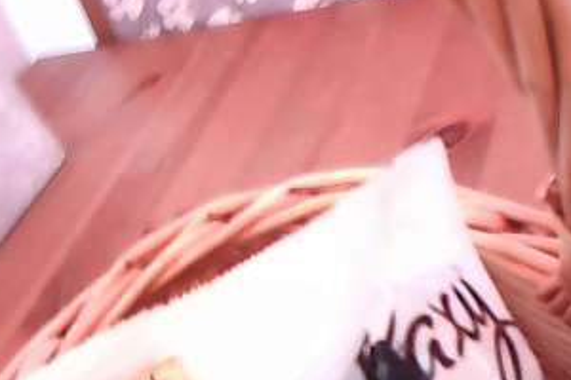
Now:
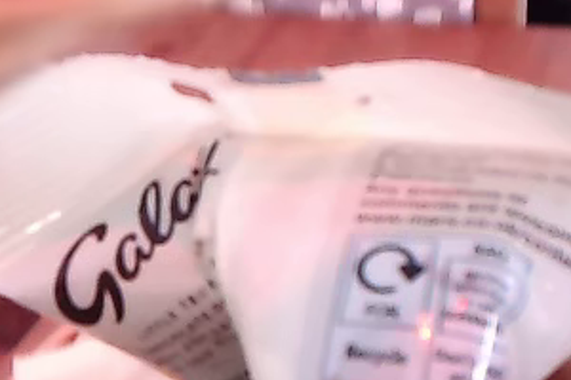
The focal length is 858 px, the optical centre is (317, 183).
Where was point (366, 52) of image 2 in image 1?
[345, 34]
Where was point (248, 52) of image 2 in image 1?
[231, 62]
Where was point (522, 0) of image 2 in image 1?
out of view
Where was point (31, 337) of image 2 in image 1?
out of view
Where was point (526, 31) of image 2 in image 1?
out of view
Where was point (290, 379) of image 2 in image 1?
moved
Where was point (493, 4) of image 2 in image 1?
out of view
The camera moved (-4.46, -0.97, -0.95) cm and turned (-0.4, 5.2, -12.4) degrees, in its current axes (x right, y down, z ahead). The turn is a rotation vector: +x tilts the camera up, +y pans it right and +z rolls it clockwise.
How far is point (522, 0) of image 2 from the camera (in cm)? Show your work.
Same point in image 1: out of view, so can't triangulate
Depth: about 55.3 cm
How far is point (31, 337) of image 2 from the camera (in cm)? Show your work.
Same point in image 1: out of view, so can't triangulate
Depth: about 39.6 cm
